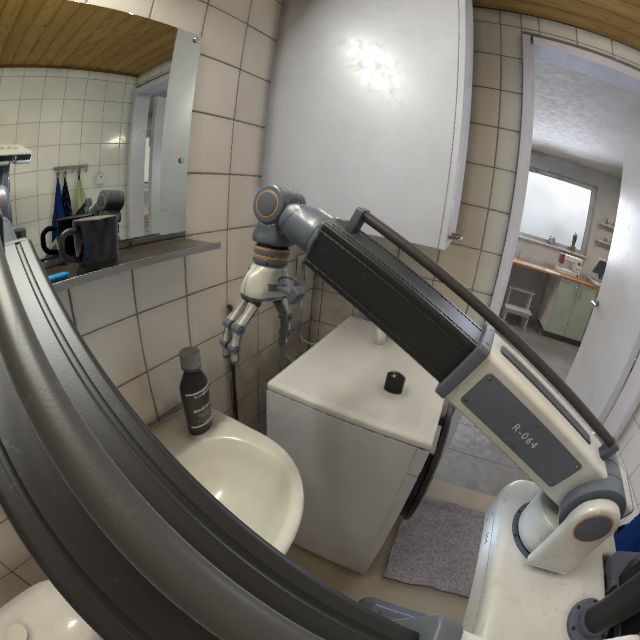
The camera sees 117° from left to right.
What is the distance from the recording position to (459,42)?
48.3cm

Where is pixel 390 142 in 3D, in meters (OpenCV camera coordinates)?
(0.169, -0.426, 0.659)

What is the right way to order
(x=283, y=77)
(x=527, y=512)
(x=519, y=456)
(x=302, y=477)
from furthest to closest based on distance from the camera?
(x=302, y=477) > (x=283, y=77) > (x=527, y=512) > (x=519, y=456)

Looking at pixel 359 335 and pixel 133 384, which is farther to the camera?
pixel 359 335

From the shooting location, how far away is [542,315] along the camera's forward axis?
371.8 centimetres

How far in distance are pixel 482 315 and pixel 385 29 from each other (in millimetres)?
759

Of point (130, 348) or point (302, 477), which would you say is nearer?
point (130, 348)

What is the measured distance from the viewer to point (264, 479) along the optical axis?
0.682 m

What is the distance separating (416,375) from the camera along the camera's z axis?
0.921m

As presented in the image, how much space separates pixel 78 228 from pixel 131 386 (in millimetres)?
398

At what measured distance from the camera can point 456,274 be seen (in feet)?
3.477

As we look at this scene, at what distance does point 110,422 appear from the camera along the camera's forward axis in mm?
97

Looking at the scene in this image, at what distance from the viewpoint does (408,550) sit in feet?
3.582

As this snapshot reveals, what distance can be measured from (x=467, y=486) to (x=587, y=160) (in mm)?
4208

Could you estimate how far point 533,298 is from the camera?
12.901 feet

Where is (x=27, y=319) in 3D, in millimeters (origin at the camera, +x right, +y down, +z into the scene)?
(-96, 0, 72)

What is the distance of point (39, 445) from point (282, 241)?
1.406 ft

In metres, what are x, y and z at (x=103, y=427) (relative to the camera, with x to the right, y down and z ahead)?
(-0.081, 0.040, 0.093)

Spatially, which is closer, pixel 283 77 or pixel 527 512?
pixel 527 512

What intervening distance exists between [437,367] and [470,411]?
0.232ft

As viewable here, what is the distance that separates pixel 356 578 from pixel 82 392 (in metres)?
1.375

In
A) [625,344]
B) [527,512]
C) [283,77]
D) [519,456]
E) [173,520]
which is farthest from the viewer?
[625,344]

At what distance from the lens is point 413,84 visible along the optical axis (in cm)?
57.8
